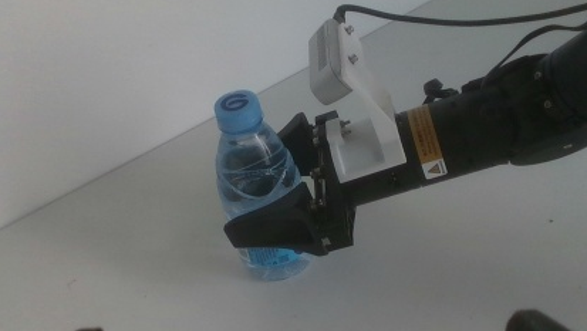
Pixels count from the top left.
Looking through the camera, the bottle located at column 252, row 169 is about 44.4 centimeters away.
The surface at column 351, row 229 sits 45.6 centimeters from the camera.
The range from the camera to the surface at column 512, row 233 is 51.9 centimeters.
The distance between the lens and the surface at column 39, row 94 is 59.8 centimeters.
